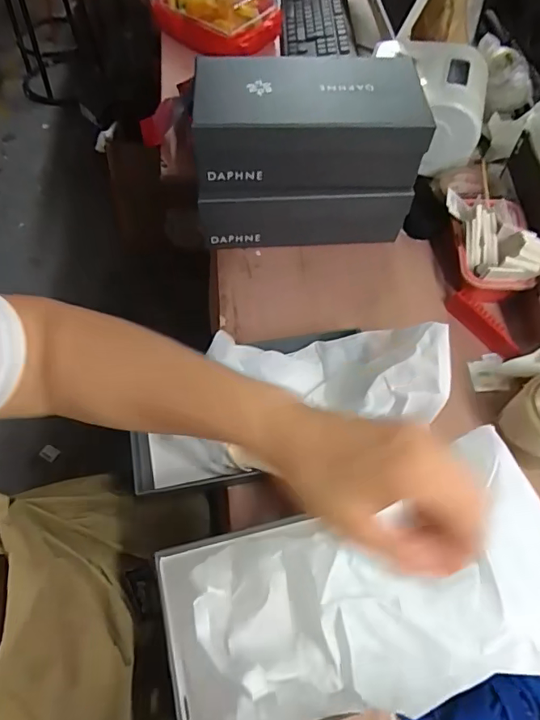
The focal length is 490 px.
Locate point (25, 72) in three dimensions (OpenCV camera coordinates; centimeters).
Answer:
(-98.2, -115.4, 195.1)

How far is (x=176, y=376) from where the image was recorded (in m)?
0.322

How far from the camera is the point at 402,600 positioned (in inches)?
14.85

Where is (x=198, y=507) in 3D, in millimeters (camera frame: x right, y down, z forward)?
(-82, 168, 560)

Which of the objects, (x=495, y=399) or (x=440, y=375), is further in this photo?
(x=495, y=399)

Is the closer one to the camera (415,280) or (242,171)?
(242,171)

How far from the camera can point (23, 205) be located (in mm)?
1779

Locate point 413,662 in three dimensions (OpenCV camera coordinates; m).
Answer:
(0.104, 0.221, 0.364)

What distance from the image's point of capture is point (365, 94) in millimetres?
653

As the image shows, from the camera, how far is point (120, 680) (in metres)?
0.395

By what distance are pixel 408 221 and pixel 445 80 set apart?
21.8 centimetres

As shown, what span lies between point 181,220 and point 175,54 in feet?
1.947

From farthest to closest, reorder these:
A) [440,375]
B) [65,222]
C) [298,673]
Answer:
[65,222], [440,375], [298,673]

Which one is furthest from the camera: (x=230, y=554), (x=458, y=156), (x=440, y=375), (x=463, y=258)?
(x=458, y=156)

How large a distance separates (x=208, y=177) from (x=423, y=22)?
19.59 inches

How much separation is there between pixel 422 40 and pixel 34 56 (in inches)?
65.25

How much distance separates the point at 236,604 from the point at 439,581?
16.1 cm

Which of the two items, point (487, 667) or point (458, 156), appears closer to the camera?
point (487, 667)

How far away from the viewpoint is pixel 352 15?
1171mm

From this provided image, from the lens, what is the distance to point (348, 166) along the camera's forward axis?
654 mm

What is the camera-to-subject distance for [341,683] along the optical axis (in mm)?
372

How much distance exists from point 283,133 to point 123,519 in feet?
1.612

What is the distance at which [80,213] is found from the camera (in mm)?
1770
